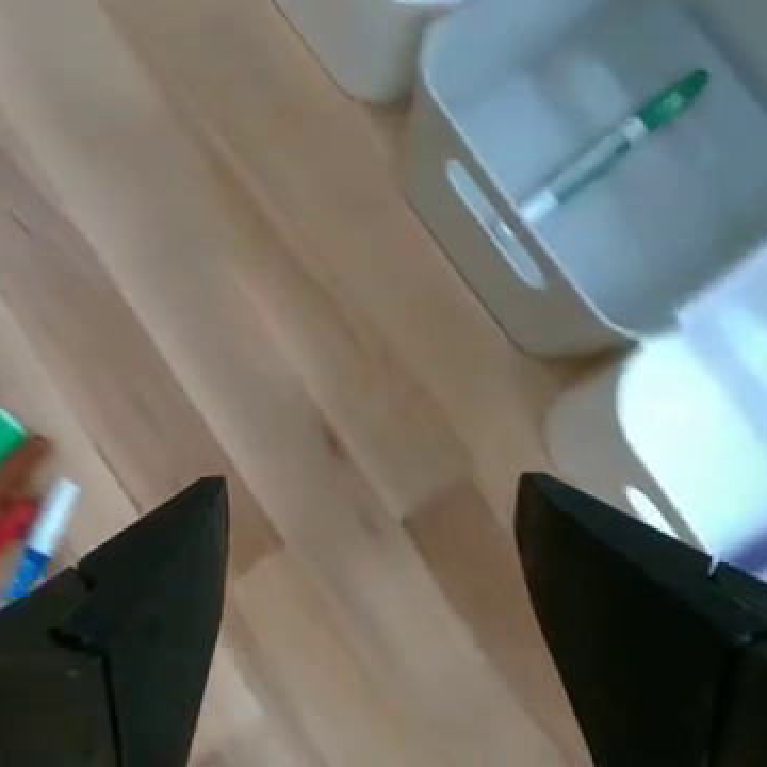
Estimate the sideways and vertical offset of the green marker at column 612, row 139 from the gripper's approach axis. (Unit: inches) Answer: 5.1 in right, 2.0 in up
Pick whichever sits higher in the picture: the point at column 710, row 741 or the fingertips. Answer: the fingertips
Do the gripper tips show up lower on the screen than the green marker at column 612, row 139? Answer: yes
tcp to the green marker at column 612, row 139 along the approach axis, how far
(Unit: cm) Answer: 25.0 cm
